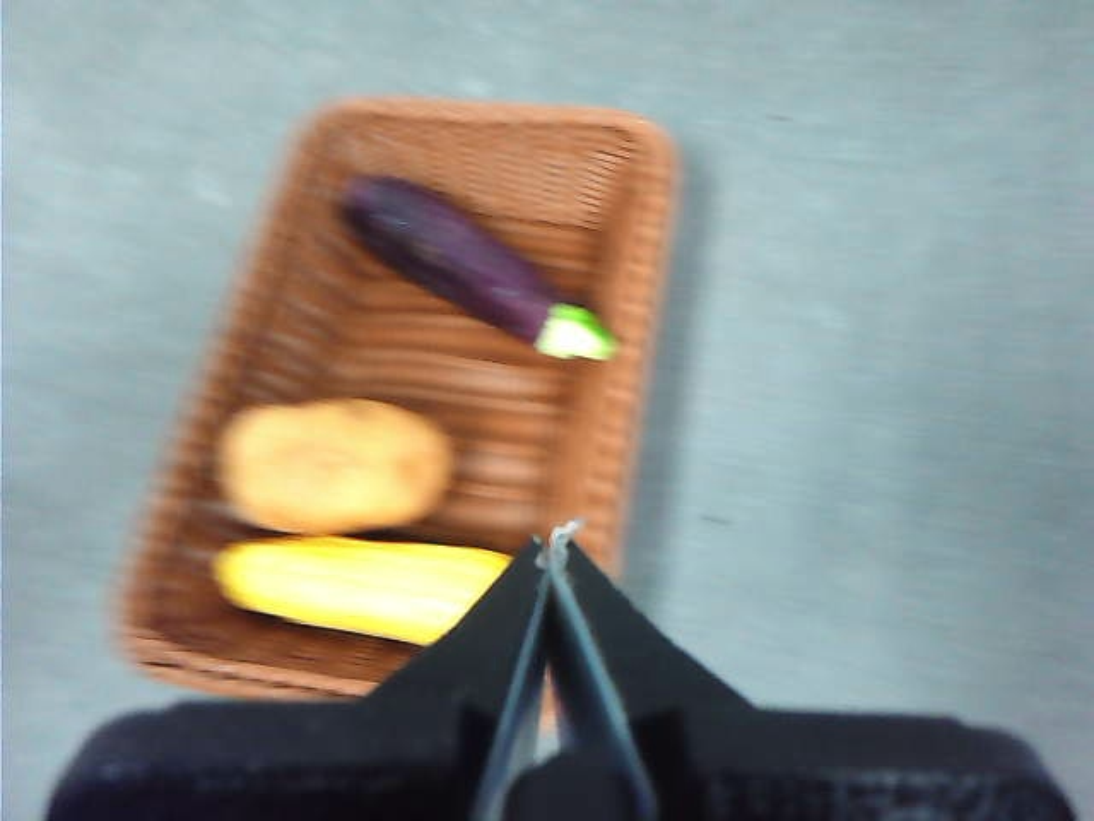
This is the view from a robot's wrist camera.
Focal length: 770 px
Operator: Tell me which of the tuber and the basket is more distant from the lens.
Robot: The basket
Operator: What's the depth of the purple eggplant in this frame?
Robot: 0.371m
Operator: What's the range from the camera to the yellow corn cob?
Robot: 0.313m
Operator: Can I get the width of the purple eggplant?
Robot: 0.039m
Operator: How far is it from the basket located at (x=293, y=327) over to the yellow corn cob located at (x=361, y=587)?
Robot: 0.140m
